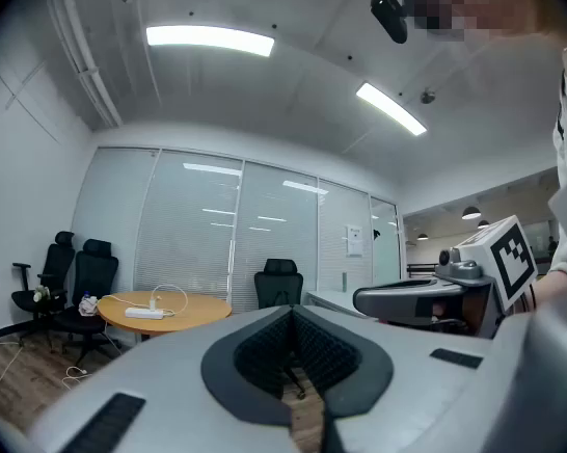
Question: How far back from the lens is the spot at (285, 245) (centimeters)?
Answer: 187 cm.

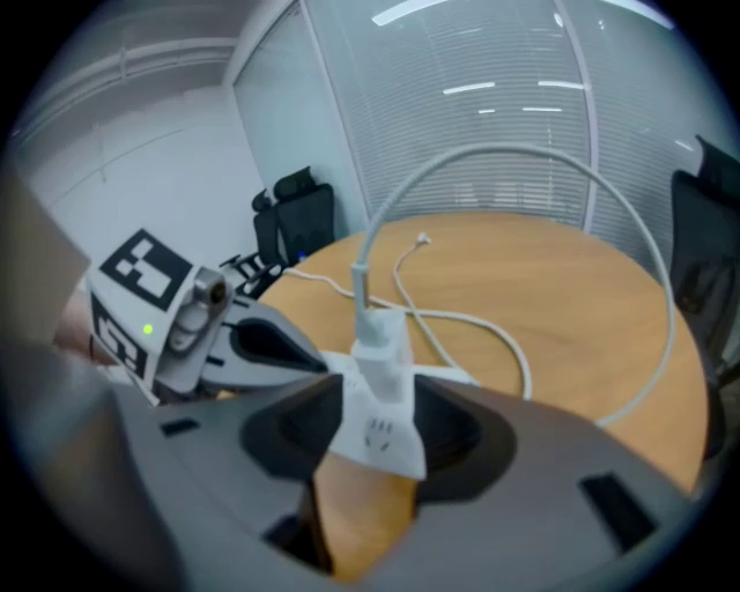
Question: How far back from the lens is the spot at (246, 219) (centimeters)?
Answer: 140 cm.

